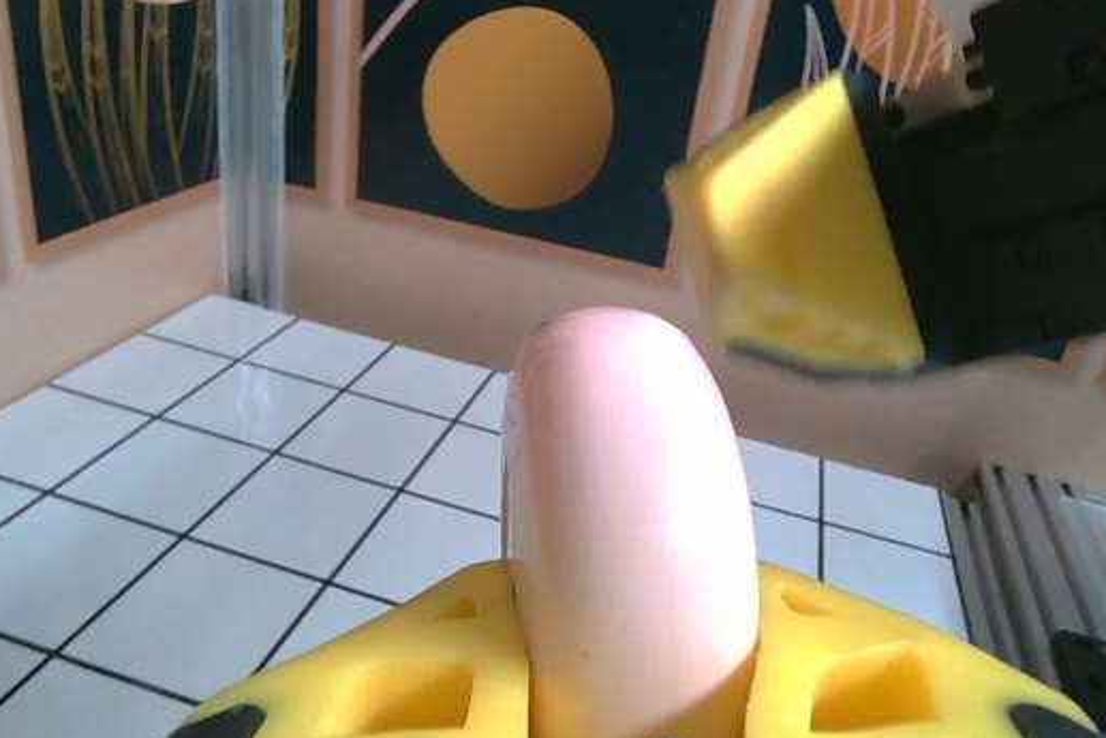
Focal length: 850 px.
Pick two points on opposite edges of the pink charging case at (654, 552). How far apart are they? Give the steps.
Actual span: about 2.1 cm
Edge pixels: (511, 572), (755, 539)
Apparent span = sqrt((755 - 511)^2 + (572 - 539)^2) = 246 px
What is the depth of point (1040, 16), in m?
0.156
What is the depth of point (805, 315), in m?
0.137
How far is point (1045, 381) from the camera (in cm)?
72.8
